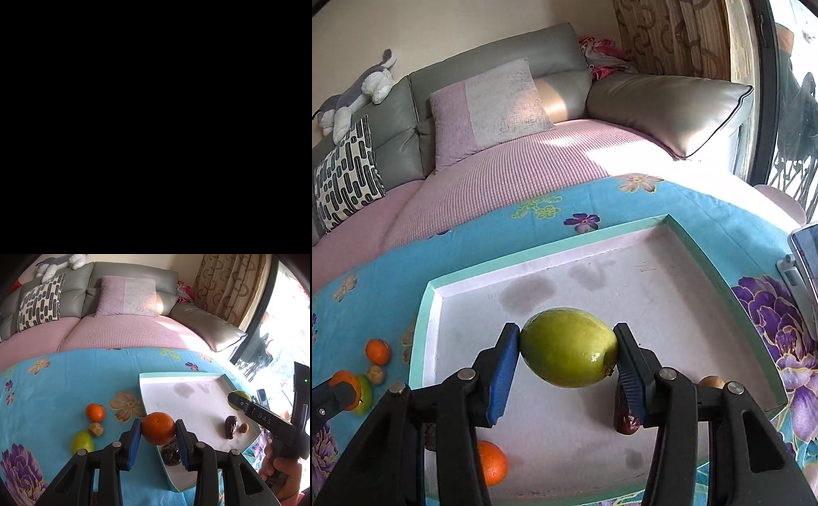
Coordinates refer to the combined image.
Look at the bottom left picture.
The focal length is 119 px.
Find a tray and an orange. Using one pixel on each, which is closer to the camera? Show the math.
Tray: pixel (193, 375), depth: about 30.5 cm
Orange: pixel (158, 427), depth: about 10.9 cm
Comparison: 10.9 < 30.5
Answer: orange
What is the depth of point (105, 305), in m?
0.508
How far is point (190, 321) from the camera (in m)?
0.703
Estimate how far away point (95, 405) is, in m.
0.177
